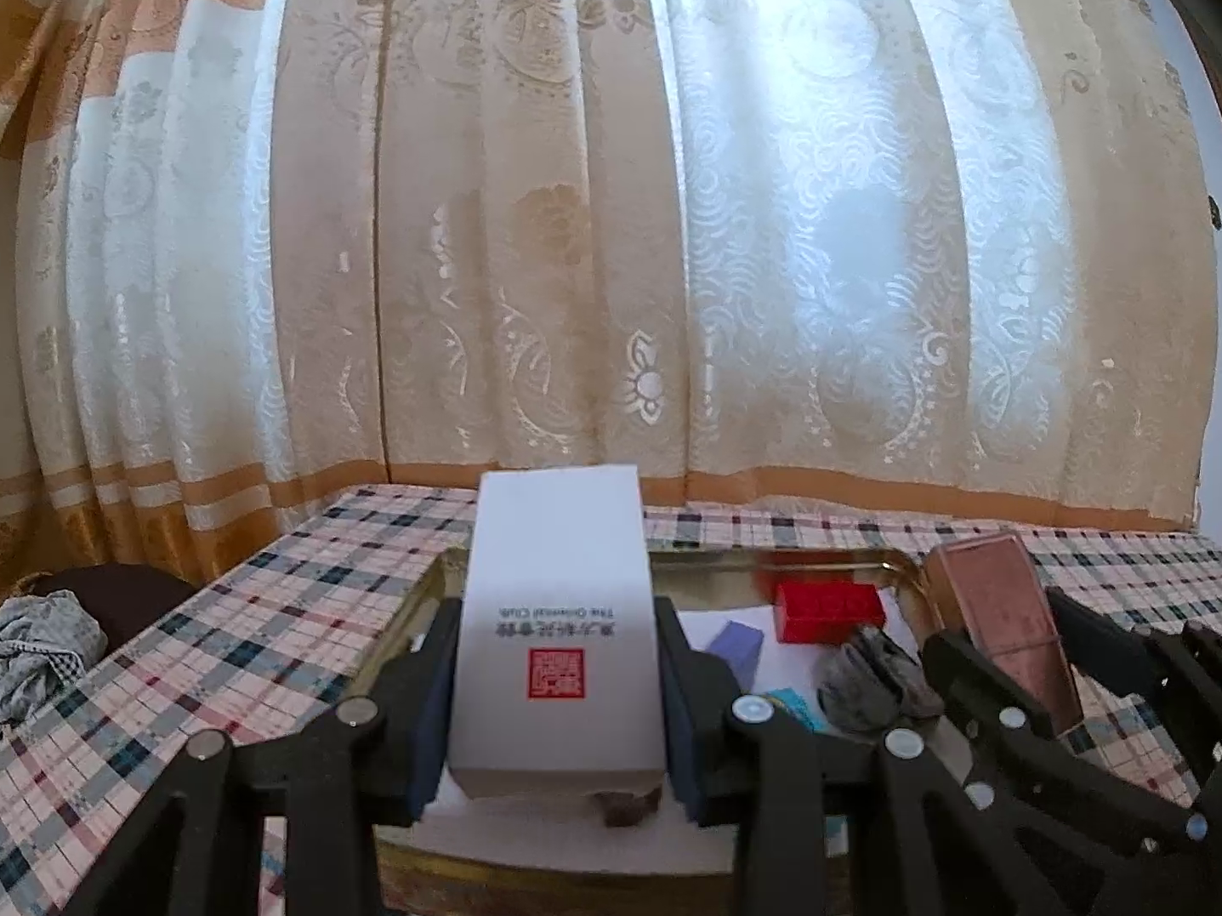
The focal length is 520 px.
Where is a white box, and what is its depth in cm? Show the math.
Location: (557, 630)
Opposite edges: (459, 632), (655, 629)
Apparent span = sqrt((655 - 459)^2 + (632 - 629)^2) = 196 px
Actual span: about 3.9 cm
Depth = focal length * actual span / apparent span = 520 * 3.9 / 196 = 10.3 cm
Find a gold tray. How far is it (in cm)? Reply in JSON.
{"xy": [553, 890], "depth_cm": 11.1}
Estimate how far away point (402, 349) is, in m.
0.488
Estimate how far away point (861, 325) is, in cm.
38.9
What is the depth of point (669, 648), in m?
0.096
